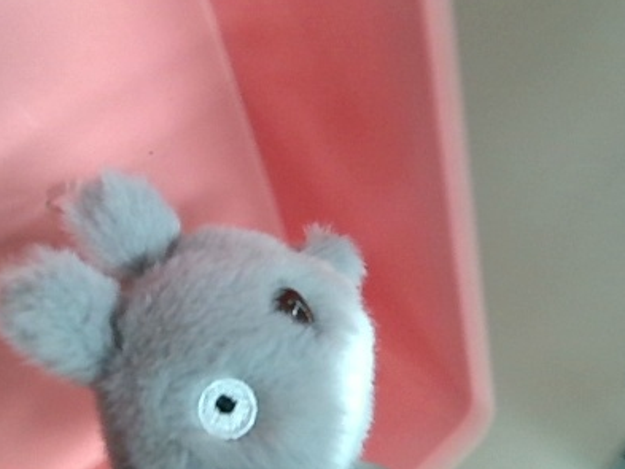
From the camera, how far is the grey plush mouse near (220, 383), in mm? Roughly 106mm.
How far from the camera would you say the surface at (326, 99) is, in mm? Depth: 196mm.
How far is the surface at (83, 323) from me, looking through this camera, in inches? Around 4in.
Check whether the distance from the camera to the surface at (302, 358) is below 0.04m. No.
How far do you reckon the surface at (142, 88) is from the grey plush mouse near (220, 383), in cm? About 14cm apart.
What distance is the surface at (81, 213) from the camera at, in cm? Close to 12cm.
